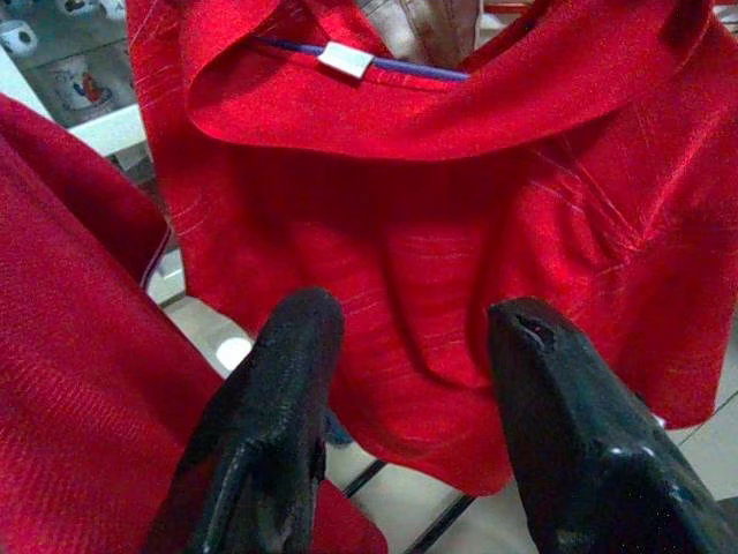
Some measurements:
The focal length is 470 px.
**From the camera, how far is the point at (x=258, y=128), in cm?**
Maybe 19.3 cm.

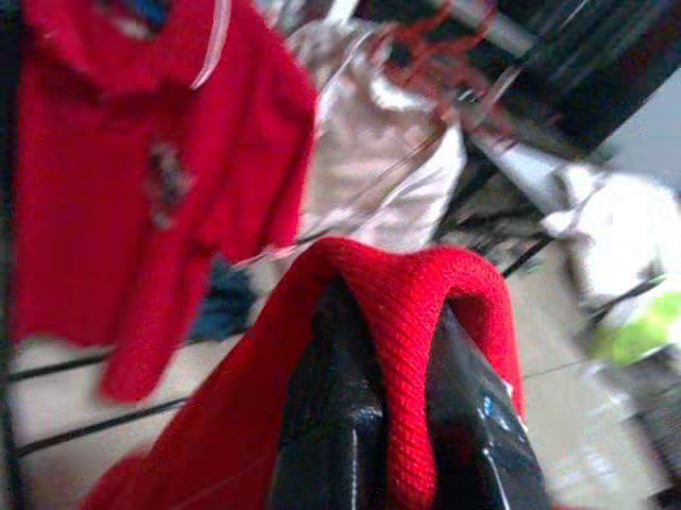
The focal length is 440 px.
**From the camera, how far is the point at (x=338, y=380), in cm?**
Maybe 5.9 cm.

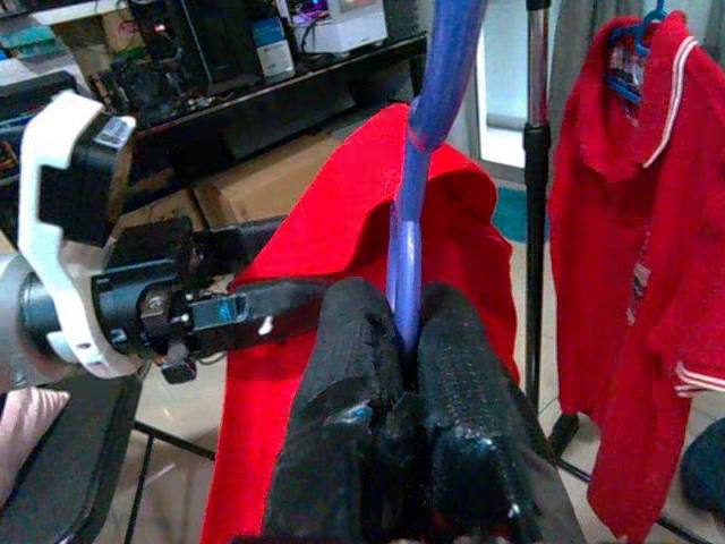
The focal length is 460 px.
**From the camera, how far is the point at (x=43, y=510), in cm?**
Maybe 70.3 cm.

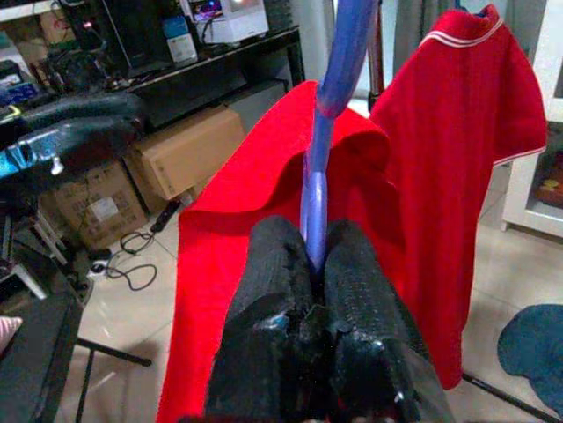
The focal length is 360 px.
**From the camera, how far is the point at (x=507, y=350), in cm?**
Maybe 87.9 cm.

